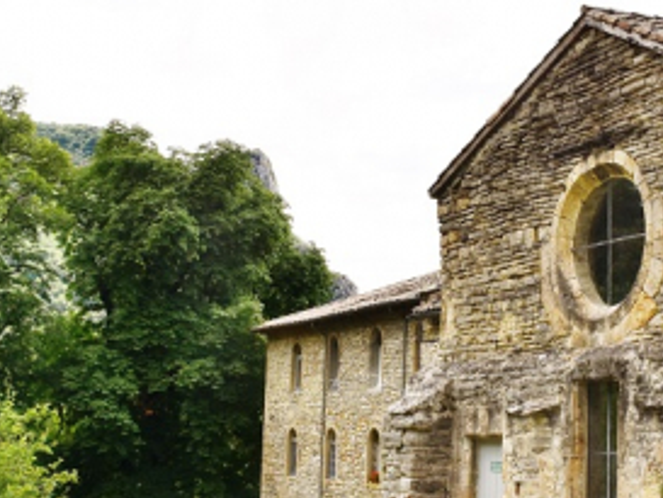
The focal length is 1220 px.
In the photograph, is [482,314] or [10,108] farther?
[10,108]

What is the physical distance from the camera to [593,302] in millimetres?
14044

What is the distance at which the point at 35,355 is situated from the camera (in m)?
35.7

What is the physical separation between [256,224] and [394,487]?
19.4m

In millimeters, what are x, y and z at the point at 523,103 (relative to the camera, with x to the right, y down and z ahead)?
(2465, -1871, 15510)

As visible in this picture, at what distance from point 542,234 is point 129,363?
20.2 meters

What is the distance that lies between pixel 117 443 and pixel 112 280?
14.2ft

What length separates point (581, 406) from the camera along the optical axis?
1363 cm

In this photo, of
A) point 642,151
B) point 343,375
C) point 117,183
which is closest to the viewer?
point 642,151

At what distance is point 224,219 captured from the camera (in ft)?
113

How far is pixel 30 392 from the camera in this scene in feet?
112

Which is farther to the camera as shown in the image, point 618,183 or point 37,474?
point 37,474

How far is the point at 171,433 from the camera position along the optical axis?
3463cm

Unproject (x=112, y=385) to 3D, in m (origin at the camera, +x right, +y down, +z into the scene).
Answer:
(-5.59, 3.50, 32.43)

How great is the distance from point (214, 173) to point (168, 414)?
22.3ft

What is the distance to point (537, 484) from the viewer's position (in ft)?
46.6

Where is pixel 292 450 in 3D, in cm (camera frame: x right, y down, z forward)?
(-94, 509, 3138)

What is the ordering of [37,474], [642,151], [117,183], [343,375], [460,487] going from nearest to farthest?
[642,151], [460,487], [37,474], [343,375], [117,183]

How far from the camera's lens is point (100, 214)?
3446 centimetres

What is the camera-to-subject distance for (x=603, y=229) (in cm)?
1413

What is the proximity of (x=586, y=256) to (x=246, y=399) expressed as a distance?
2143cm

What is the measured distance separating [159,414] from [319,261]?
7252 mm

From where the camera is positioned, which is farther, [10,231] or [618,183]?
[10,231]
